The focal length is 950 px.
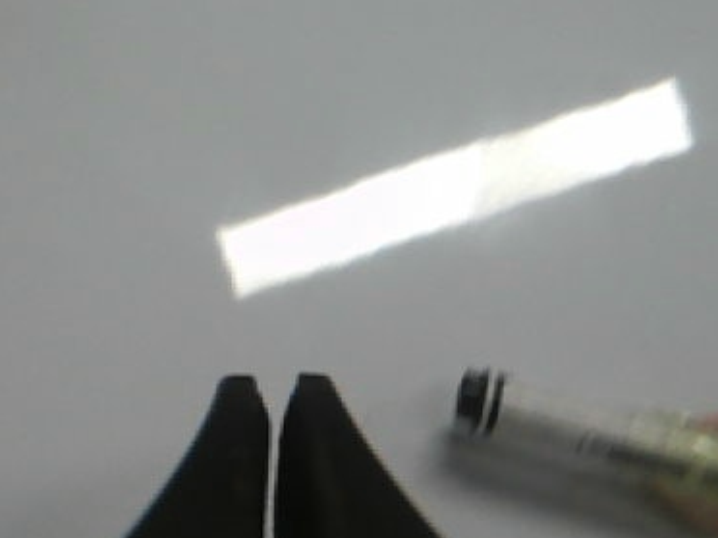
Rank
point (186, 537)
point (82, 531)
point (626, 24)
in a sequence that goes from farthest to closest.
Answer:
point (626, 24) > point (82, 531) > point (186, 537)

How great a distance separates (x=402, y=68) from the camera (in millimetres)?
300

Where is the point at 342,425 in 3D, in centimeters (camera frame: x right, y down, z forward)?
(-0.2, 1.6, 10.2)

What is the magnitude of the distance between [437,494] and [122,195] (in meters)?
0.12

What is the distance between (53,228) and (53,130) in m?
0.03

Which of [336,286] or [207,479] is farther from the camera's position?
[336,286]

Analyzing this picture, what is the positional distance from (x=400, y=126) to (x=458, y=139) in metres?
0.02

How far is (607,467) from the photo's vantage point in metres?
0.25

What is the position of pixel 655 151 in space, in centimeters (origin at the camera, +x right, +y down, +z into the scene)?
(8.9, -3.6, 29.5)

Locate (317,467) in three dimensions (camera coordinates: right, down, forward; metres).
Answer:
(-0.004, 0.019, 0.092)

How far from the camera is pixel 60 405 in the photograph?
0.25 meters

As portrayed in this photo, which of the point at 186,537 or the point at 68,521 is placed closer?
the point at 186,537

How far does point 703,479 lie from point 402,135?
0.12m

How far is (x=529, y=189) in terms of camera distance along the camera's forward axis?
0.939 feet

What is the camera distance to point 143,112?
0.28 metres

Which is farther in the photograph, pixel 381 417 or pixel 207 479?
pixel 381 417

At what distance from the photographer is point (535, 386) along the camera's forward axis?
0.26 meters

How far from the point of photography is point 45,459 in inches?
9.54

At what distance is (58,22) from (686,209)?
20.1 cm

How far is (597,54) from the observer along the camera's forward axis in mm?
308

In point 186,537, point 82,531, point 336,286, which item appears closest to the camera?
point 186,537

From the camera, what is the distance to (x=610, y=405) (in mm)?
261

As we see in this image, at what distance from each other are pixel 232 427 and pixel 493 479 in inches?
6.45
